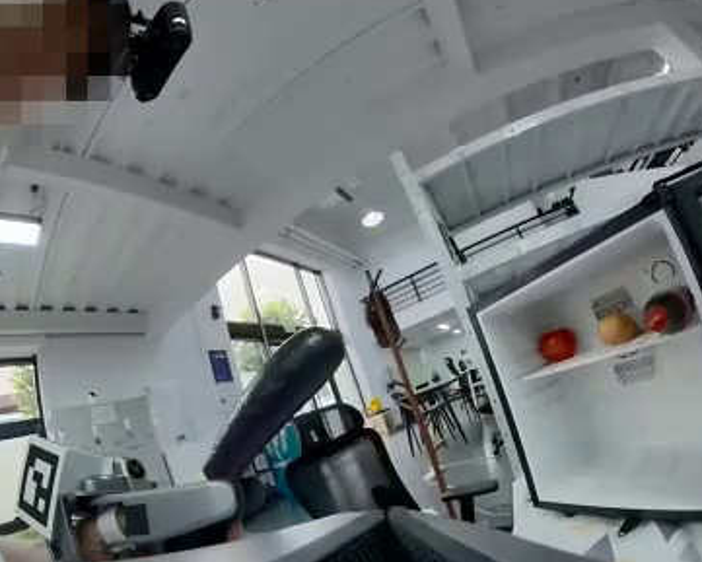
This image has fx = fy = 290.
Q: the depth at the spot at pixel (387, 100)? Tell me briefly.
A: 1.87 metres from the camera.
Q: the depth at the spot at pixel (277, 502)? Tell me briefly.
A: 2.73 metres from the camera.
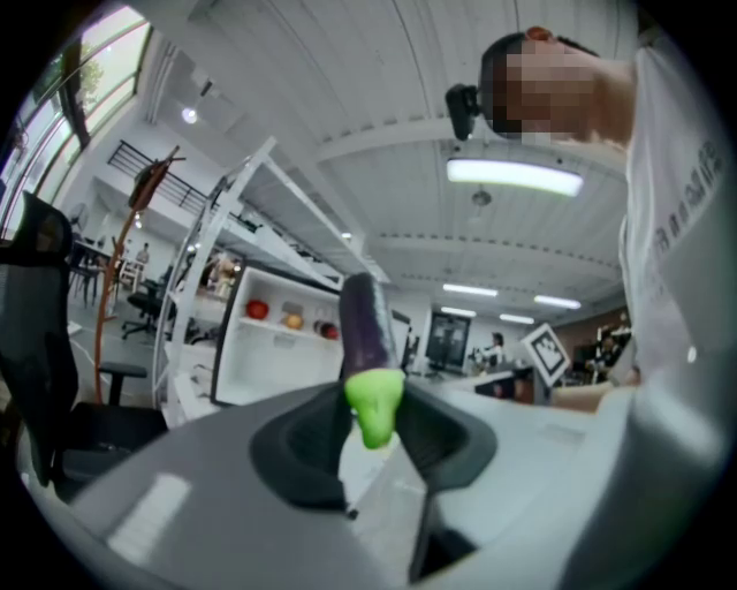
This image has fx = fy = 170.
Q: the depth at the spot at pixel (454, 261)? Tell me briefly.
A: 3.25 metres from the camera.
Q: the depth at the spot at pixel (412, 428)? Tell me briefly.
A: 0.08 metres from the camera.
